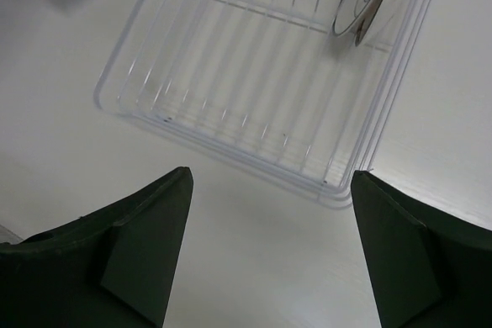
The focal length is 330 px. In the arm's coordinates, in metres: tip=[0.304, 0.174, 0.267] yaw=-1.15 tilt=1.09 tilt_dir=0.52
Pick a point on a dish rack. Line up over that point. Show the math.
Dish rack: pixel (229, 59)
Spot straight below the gripper: (312, 196)
Gap right in the picture ~ -0.112 m
Gap up in the picture ~ 0.194 m
Picture right, in the arm's axes = (cos(yaw), sin(yaw)) = (cos(-1.15), sin(-1.15)) = (0.408, -0.913)
Picture up, in the arm's axes = (-sin(yaw), cos(yaw)) = (0.913, 0.408)
Move = gap right * picture right + gap up * picture up = -0.112 * (0.408, -0.913) + 0.194 * (0.913, 0.408) = (0.131, 0.181) m
Goal = tip + move = (0.304, 0.174) + (0.131, 0.181) = (0.435, 0.355) m
Distance to move = sqrt(0.131**2 + 0.181**2) = 0.223 m
Lined up before the move (within 0.02 m)? 0.223 >= 0.02, so no
